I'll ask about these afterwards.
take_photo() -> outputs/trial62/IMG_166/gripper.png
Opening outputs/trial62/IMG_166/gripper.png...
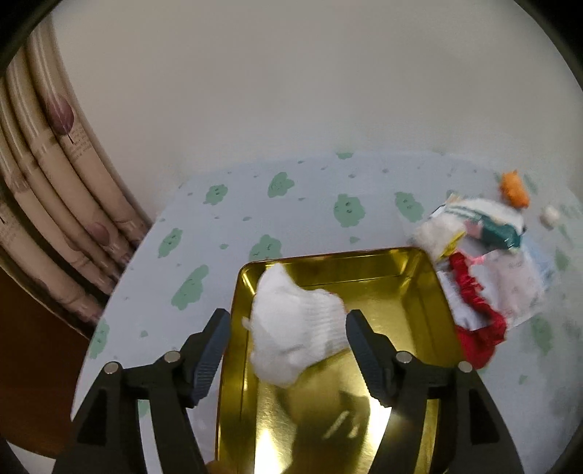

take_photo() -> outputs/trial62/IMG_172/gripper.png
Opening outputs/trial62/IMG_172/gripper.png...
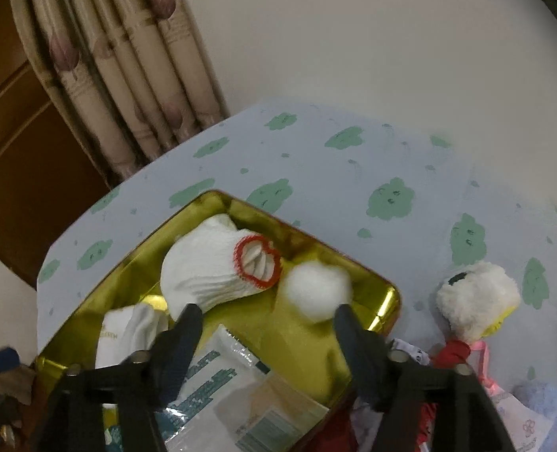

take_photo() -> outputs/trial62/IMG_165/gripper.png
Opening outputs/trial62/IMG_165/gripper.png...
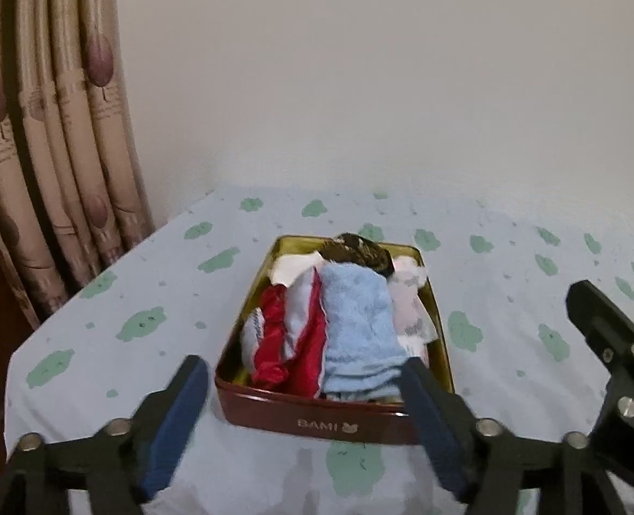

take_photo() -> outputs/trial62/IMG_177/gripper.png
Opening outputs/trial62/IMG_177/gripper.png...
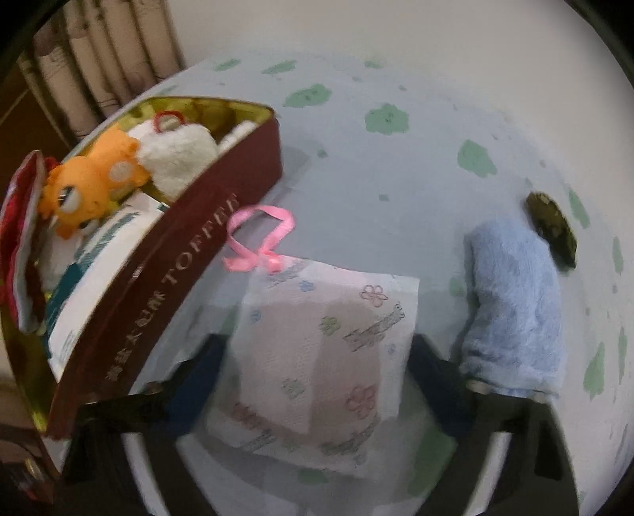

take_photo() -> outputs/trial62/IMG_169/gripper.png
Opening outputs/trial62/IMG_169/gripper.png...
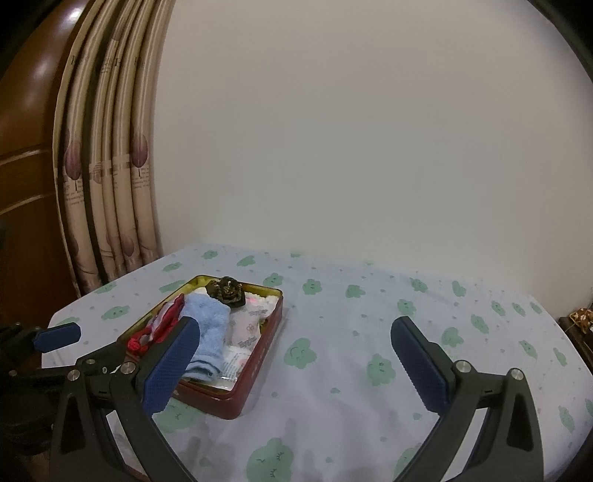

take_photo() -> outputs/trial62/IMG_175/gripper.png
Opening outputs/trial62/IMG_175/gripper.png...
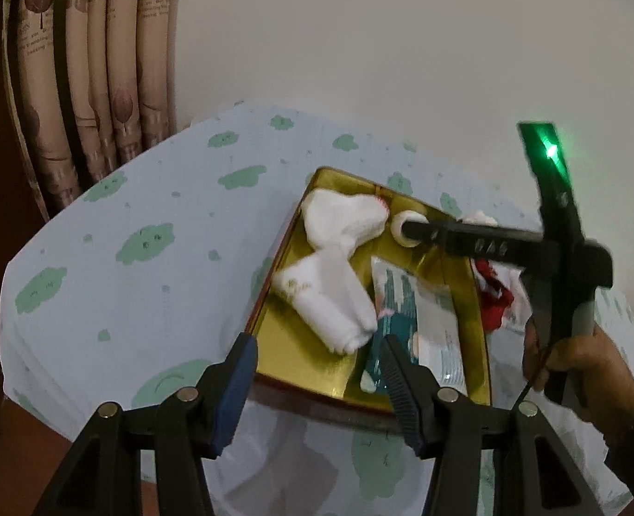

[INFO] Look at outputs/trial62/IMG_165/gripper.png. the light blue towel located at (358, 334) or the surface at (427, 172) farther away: The surface at (427, 172).
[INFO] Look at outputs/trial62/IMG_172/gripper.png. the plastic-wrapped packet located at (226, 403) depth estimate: 0.110 meters.
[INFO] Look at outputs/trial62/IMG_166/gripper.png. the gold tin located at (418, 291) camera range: 0.187 meters.
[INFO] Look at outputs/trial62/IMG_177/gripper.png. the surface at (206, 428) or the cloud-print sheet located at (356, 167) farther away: The cloud-print sheet located at (356, 167).
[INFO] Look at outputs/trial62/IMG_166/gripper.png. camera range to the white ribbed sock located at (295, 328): 0.155 meters.
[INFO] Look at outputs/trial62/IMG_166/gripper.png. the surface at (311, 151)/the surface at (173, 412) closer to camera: The surface at (173, 412).
